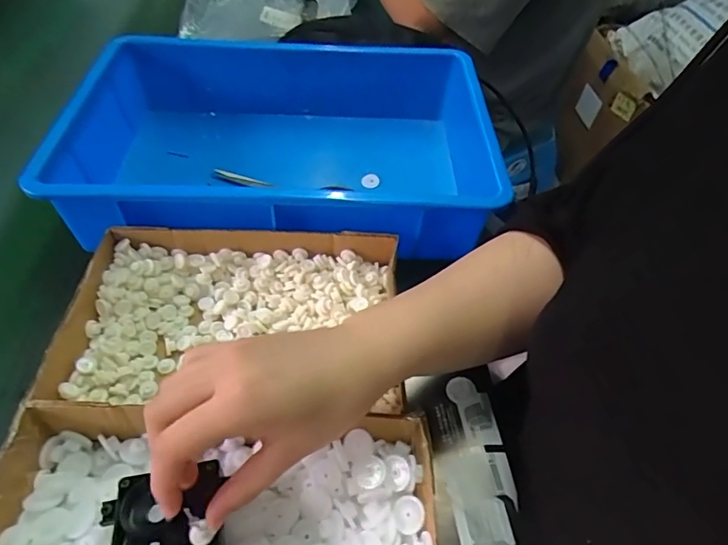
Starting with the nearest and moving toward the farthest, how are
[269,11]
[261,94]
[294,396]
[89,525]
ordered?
[294,396] < [89,525] < [261,94] < [269,11]

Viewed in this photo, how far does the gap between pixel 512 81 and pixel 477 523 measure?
654 mm

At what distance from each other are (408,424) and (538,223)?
17.1 centimetres

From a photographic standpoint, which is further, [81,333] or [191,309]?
[191,309]

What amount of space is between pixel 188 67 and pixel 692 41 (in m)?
1.192

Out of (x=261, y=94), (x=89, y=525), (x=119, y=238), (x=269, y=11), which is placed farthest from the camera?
(x=269, y=11)

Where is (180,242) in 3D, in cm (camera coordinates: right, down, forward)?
(-16.1, -2.6, 42.8)

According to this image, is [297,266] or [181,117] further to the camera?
[181,117]

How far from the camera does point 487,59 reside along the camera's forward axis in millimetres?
712

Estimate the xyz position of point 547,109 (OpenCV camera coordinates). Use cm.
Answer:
(32.9, -29.4, 88.1)

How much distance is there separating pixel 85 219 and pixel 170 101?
223mm

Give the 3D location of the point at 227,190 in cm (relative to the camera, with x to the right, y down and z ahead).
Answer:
(-11.2, -6.7, 39.9)

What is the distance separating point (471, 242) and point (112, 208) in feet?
1.038

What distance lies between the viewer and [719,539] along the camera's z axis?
0.829ft

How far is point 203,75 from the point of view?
55.7 cm

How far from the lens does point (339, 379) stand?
10.62 inches

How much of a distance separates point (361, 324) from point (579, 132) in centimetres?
126.2

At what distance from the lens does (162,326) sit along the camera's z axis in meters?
0.408

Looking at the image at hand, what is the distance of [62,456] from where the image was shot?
32.8 cm

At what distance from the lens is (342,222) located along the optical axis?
423mm

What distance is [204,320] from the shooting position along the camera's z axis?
41.6 cm

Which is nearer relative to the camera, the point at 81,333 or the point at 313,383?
the point at 313,383

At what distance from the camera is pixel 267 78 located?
56.5 centimetres
